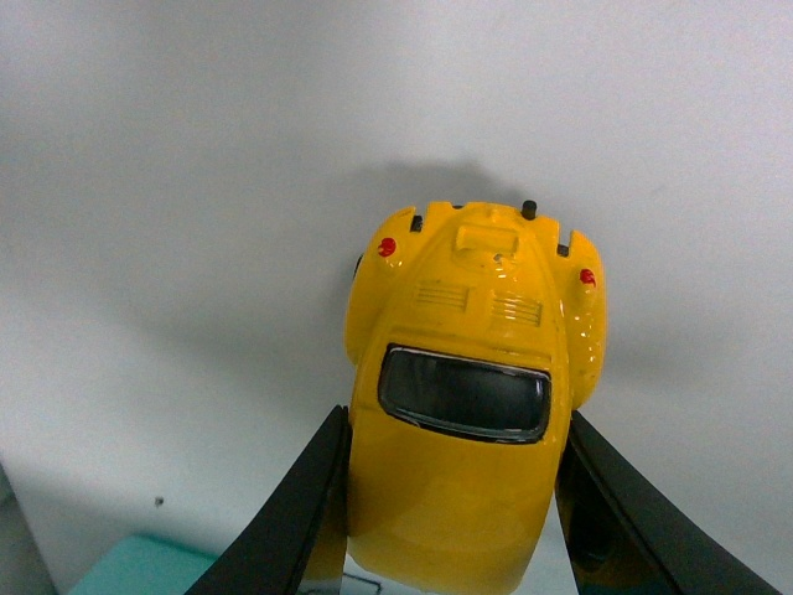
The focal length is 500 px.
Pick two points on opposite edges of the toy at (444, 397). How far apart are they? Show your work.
Real size ≈ 4.0 cm
Edges: (352, 397), (587, 397)
Size in the image = 587 - 352 = 235 px
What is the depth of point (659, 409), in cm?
11.5
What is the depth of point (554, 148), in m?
0.10
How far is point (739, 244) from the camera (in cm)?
9.7
